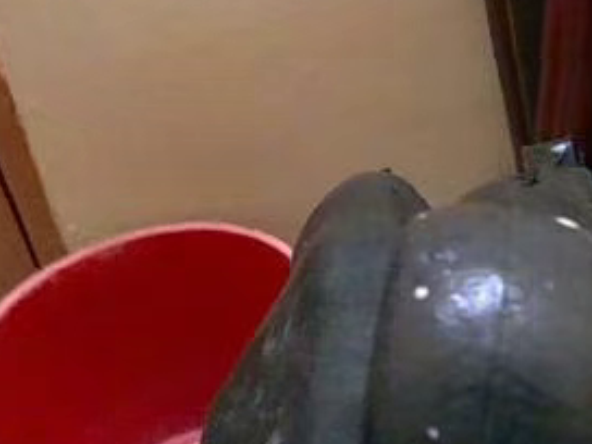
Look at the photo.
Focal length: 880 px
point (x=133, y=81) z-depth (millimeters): 785
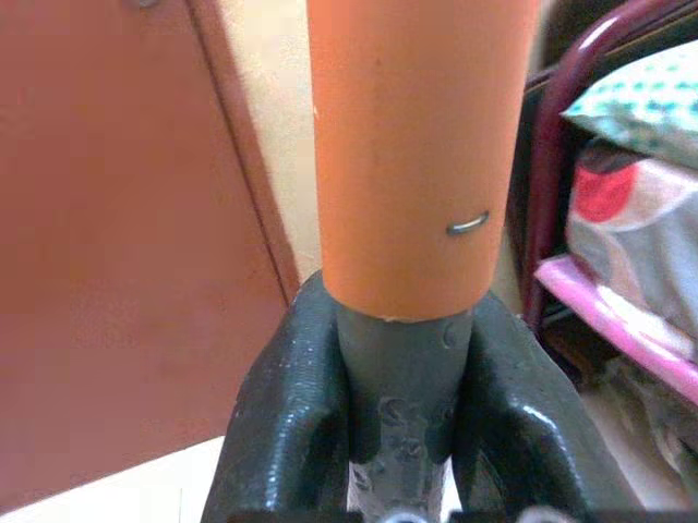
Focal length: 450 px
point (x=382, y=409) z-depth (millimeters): 66
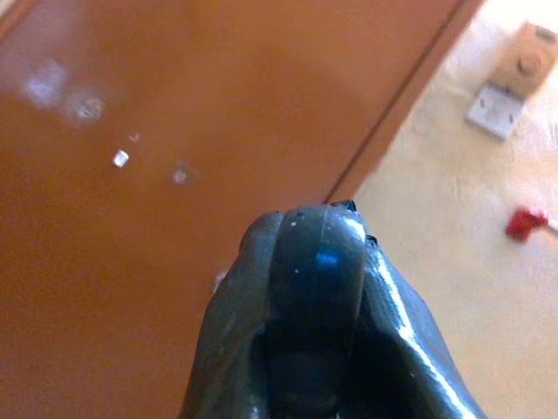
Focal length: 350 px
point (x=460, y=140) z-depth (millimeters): 732
